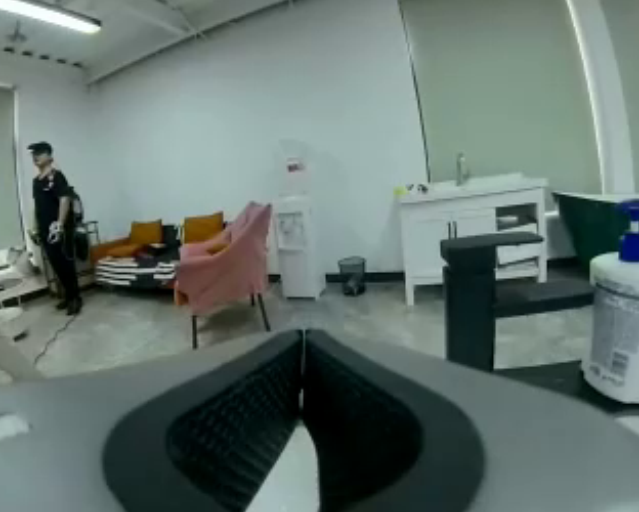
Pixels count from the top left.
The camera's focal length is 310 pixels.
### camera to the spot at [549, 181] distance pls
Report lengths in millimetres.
about 2121 mm

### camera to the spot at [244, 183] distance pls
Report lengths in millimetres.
about 2784 mm

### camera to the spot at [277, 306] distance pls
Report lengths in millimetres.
about 2450 mm

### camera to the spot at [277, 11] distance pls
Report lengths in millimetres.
about 2251 mm

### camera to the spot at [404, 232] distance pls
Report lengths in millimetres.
about 2031 mm

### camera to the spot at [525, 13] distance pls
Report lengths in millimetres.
about 1770 mm

